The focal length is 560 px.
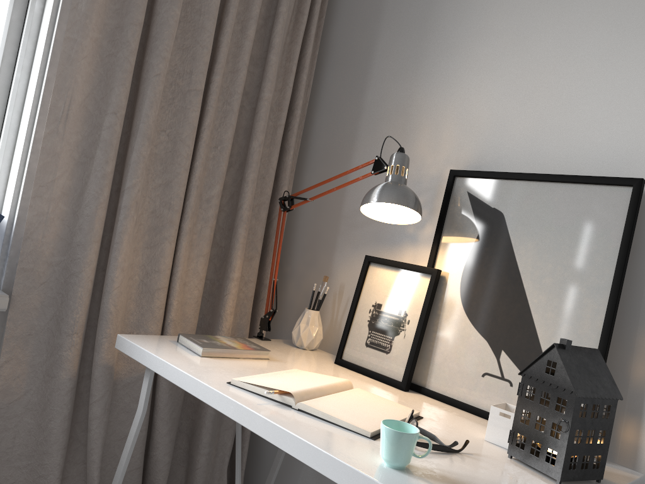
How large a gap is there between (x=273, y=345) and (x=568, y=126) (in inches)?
40.9

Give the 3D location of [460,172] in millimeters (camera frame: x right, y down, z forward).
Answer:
(381, -185, 1541)

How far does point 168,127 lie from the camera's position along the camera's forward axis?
1684 mm

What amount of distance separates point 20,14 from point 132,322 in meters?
0.92

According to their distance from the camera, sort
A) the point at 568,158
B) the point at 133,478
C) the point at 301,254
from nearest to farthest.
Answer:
the point at 568,158
the point at 133,478
the point at 301,254

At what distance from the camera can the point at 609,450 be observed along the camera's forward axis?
1233mm

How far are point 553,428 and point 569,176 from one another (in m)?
0.58

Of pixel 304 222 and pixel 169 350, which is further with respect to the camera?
pixel 304 222

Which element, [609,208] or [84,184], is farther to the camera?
[84,184]

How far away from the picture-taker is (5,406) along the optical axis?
4.91 ft

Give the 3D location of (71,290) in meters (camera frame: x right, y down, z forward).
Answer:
(-0.68, 0.14, 1.52)

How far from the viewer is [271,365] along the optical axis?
145cm

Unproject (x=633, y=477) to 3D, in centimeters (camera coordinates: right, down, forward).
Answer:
(62, 47, 111)

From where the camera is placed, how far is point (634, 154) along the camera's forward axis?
1.29 m

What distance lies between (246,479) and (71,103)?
1407 millimetres

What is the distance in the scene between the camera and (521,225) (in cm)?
140

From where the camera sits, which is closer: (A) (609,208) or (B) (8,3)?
(A) (609,208)

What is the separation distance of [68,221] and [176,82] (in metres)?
0.52

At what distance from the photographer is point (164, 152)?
168 cm

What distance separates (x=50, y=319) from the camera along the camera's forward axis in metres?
1.53

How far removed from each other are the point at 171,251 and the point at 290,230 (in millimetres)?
511

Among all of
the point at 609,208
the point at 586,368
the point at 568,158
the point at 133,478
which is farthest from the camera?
the point at 133,478

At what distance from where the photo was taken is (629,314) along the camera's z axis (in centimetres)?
125
